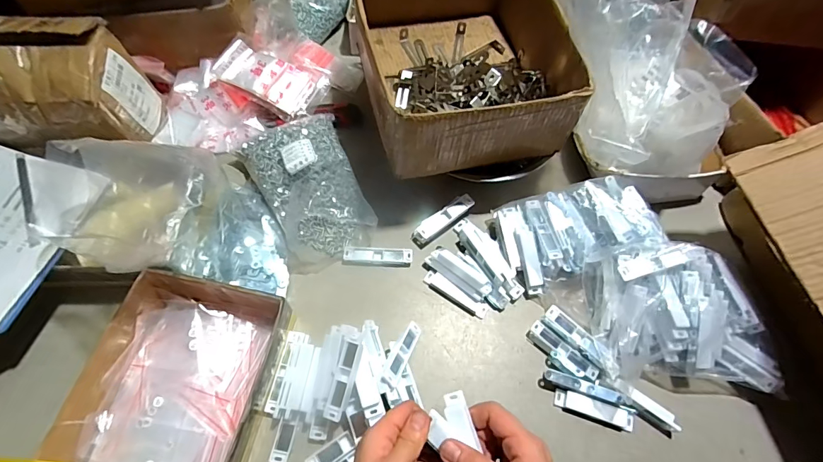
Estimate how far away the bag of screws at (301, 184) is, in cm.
59.4
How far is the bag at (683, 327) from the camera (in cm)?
52.6
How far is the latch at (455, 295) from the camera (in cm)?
56.0
